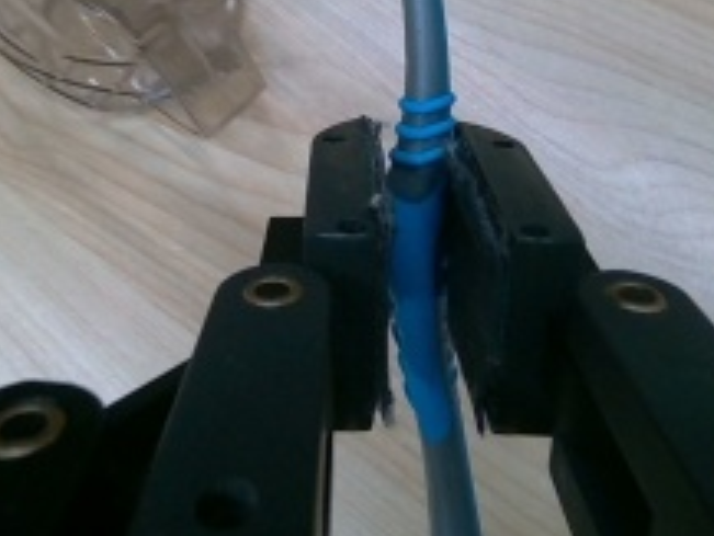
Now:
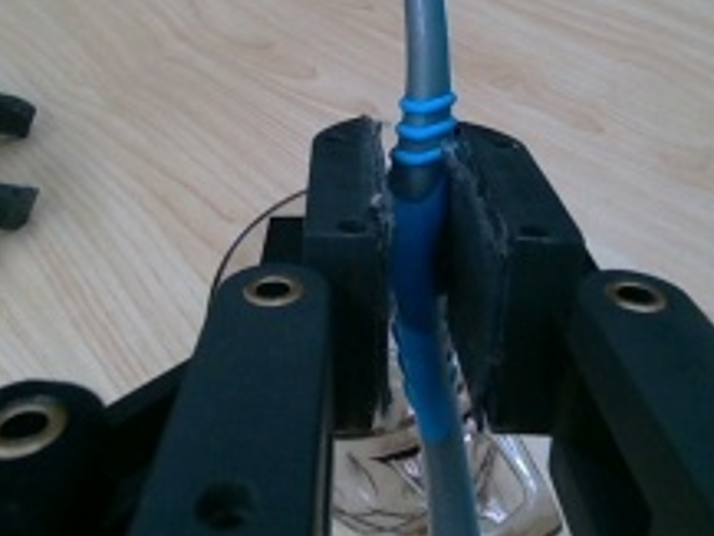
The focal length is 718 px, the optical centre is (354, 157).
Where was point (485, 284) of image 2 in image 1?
on the gripper
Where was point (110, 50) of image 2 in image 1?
out of view
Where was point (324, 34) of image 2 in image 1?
out of view
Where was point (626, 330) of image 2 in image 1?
on the gripper
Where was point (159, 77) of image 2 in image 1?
out of view
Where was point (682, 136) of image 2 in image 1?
out of view
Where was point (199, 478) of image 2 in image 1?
on the gripper
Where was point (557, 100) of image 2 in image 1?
out of view
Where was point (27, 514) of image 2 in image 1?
on the gripper
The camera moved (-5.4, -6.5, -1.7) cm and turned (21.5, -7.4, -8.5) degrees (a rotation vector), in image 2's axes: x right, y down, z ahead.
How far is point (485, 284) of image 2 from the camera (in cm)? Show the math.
Same point in image 1: it moves with the camera, so can't triangulate
Depth ≈ 8.1 cm
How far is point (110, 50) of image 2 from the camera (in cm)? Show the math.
Same point in image 1: out of view, so can't triangulate
Depth ≈ 45.2 cm
